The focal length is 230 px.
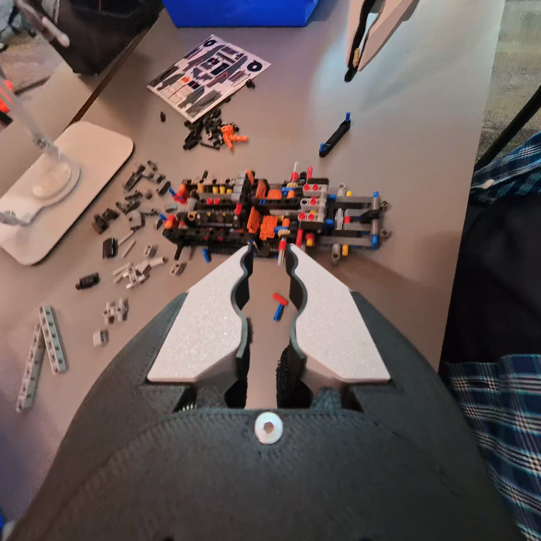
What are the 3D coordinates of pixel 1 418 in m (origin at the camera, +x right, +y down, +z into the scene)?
(-0.279, 0.153, 0.236)

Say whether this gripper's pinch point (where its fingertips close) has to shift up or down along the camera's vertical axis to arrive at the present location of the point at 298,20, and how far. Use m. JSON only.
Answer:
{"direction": "up", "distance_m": 0.365}

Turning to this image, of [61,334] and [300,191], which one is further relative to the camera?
[61,334]

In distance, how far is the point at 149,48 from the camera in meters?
0.428

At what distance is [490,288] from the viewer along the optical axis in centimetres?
18.3

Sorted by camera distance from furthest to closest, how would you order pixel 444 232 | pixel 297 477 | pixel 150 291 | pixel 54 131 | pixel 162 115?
pixel 54 131
pixel 162 115
pixel 150 291
pixel 444 232
pixel 297 477

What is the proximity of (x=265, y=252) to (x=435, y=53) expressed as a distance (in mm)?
330

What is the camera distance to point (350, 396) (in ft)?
0.200

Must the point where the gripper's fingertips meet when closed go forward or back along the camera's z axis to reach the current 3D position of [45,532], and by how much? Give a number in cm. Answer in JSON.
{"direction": "back", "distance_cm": 11.4}

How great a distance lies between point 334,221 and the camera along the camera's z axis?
0.224 m

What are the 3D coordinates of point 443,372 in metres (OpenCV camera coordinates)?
(0.152, 0.090, 0.199)

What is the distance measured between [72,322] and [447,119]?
47.3cm

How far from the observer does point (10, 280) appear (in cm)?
29.9

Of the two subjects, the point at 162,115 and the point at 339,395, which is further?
the point at 162,115

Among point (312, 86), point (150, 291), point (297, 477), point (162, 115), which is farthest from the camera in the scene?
point (162, 115)

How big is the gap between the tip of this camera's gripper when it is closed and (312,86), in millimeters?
284

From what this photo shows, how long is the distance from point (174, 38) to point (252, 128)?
30.9 cm

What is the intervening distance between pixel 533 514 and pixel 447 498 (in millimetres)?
182

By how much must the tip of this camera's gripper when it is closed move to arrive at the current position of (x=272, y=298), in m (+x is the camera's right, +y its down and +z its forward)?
(0.002, 0.042, 0.069)

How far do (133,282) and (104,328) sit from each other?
0.057 meters

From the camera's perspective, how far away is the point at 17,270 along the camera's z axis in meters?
0.302

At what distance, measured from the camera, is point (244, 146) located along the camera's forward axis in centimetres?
29.4

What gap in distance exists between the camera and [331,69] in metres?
0.309

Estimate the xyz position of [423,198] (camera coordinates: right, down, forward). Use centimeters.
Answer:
(15.0, -7.1, 22.2)

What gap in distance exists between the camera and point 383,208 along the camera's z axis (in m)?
0.216

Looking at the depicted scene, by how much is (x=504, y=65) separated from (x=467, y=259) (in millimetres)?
1725
